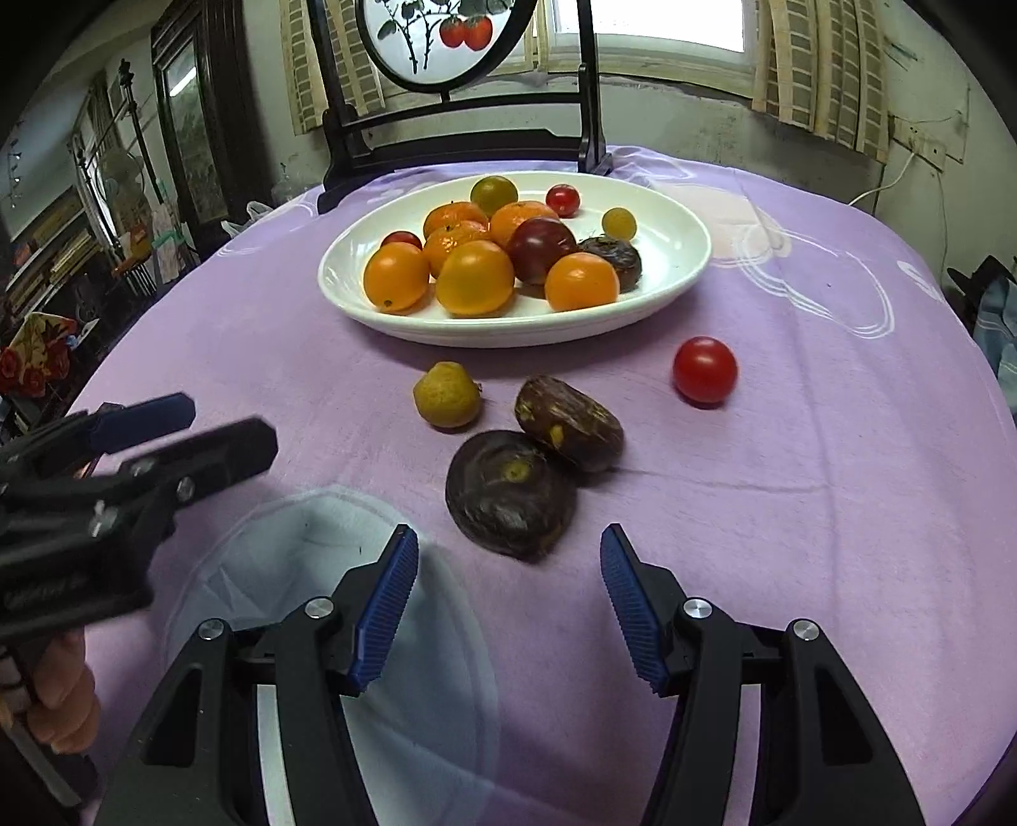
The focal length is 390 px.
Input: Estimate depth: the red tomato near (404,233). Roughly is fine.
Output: ~229 millimetres.
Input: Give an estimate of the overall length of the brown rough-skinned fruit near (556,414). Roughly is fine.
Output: ~39 millimetres.
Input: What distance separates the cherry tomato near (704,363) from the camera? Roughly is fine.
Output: ~150 millimetres.
